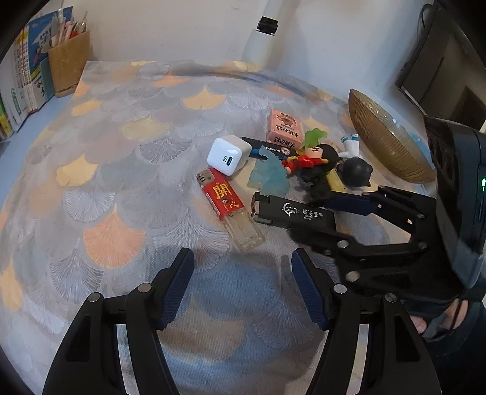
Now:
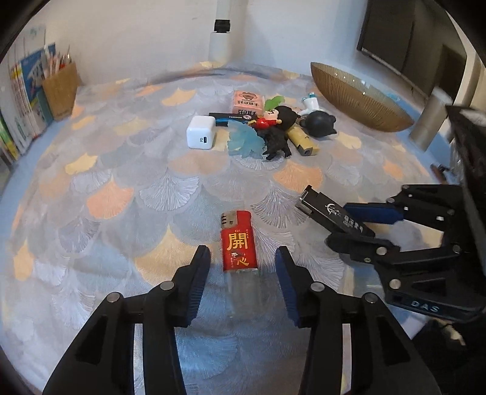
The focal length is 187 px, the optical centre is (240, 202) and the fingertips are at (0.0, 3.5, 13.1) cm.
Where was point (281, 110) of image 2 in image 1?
[324, 149]
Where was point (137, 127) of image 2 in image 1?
[150, 131]
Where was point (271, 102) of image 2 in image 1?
[311, 134]
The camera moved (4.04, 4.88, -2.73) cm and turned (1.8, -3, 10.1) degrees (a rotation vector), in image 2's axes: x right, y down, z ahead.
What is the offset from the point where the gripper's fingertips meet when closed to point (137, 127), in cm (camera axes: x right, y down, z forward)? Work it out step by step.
Match in image 1: (150, 131)
Lens distortion: too large to triangulate
Depth ≈ 20.9 cm
Right of the camera ≈ -13.9 cm
Down from the camera ≈ -10.2 cm
From the fingertips = (right, down, depth) - fingertips = (-13.9, -10.2, 20.9) - (0.0, 3.5, 13.1) = (-13.9, -13.7, 7.8) cm
Between the fingers? no
